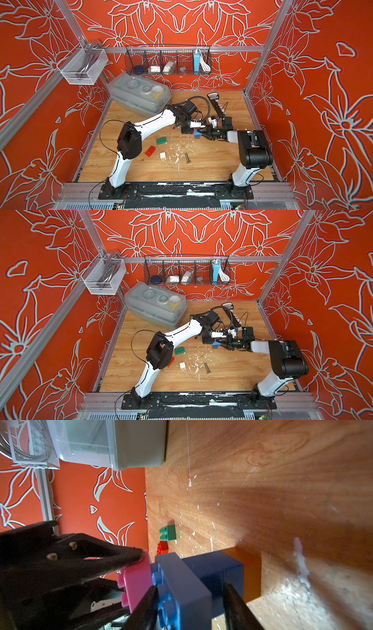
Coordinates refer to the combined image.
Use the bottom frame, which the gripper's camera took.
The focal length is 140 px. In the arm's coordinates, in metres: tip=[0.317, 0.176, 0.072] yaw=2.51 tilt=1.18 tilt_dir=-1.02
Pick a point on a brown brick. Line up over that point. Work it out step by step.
Brown brick: pixel (251, 574)
Where the gripper would land: (240, 578)
Gap right in the image ≈ 0.005 m
Gap up in the image ≈ 0.003 m
Image right, in the arm's axes = (cos(yaw), sin(yaw)) = (cos(2.51), sin(2.51)) = (-0.807, 0.590)
Image up, in the arm's axes = (-sin(yaw), cos(yaw)) = (-0.590, -0.807)
Move = gap right * image right + gap up * image up = 0.005 * (-0.807, 0.590) + 0.003 * (-0.590, -0.807) = (-0.006, 0.001) m
Target = tip + move = (0.317, 0.176) + (-0.006, 0.001) = (0.311, 0.177) m
Distance to move = sqrt((-0.006)^2 + 0.001^2) = 0.006 m
Lined up already (within 0.02 m)? 0.006 < 0.02, so yes
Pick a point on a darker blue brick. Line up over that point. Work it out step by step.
Darker blue brick: pixel (213, 570)
Where the gripper would land: (240, 578)
Gap right in the image ≈ 0.002 m
Gap up in the image ≈ 0.011 m
Image right, in the arm's axes = (cos(yaw), sin(yaw)) = (cos(2.51), sin(2.51)) = (-0.807, 0.590)
Image up, in the arm's axes = (-sin(yaw), cos(yaw)) = (-0.590, -0.807)
Move = gap right * image right + gap up * image up = 0.002 * (-0.807, 0.590) + 0.011 * (-0.590, -0.807) = (-0.008, -0.008) m
Target = tip + move = (0.317, 0.176) + (-0.008, -0.008) = (0.309, 0.168) m
Distance to move = sqrt((-0.008)^2 + (-0.008)^2) = 0.011 m
Lined up already (within 0.02 m)? 0.011 < 0.02, so yes
